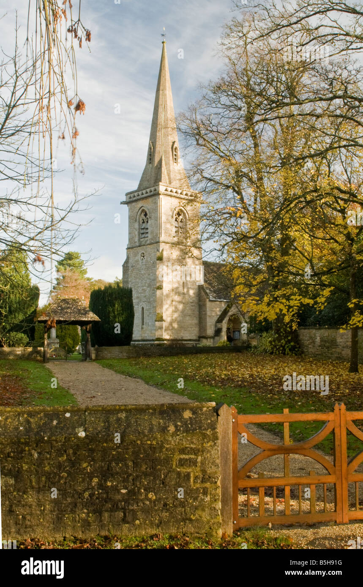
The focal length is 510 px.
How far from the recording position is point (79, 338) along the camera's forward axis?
43.1 m

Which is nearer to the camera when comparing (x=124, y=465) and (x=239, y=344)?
(x=124, y=465)

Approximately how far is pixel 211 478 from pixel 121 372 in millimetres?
17252

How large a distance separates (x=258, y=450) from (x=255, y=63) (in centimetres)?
875

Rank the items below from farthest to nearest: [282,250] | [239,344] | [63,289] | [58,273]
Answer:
[239,344] > [282,250] > [63,289] > [58,273]

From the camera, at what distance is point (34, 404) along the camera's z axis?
41.3 ft

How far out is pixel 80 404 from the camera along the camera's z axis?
12453mm

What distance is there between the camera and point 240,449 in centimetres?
891

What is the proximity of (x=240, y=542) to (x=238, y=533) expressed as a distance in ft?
0.64

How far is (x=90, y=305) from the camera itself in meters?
35.0

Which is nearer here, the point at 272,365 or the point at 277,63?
the point at 277,63

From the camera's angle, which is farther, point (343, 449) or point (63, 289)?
point (63, 289)

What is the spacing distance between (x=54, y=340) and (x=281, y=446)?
3683cm

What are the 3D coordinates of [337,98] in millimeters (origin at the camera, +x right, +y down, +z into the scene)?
(3163, -3956, 10289)

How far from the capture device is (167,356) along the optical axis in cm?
2939

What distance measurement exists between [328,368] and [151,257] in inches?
987

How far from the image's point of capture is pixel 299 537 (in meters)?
4.68

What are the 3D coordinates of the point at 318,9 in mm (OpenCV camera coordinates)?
(2792, -5803, 10344)

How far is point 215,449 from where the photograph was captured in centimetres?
473

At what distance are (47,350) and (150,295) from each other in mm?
15724

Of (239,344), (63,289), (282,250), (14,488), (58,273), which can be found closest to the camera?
(14,488)

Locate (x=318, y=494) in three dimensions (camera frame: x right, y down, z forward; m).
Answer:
(1.76, 2.58, 6.50)

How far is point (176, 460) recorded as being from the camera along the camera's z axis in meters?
4.68
